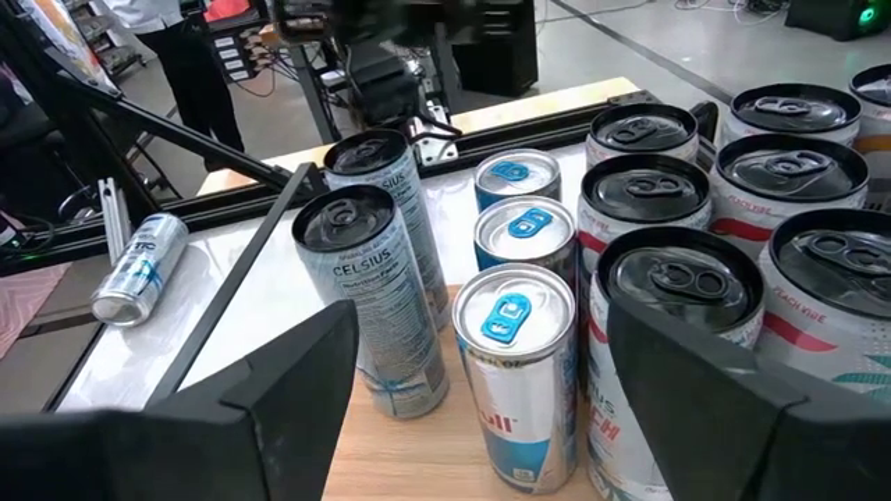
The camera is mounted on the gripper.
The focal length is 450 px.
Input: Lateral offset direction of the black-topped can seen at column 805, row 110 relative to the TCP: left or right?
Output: From what I can see, right.
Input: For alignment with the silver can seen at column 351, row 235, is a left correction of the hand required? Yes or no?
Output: yes
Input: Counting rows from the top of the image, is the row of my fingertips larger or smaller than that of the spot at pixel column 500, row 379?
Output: The row number is smaller for the fingertips.
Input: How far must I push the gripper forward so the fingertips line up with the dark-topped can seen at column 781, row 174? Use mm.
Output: Roughly 97 mm ahead of the tips.
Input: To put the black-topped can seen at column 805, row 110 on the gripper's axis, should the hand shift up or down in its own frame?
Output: Move the gripper up.
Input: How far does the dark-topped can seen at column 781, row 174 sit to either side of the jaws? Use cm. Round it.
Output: 13 cm right, roughly.
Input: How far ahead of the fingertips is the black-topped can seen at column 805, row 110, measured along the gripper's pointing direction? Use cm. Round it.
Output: Approximately 14 cm.
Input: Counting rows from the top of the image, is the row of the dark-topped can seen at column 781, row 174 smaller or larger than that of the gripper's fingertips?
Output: The row number is smaller for the dark-topped can seen at column 781, row 174.
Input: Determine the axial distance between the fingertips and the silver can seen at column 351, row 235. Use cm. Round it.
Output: Looks like 11 cm.
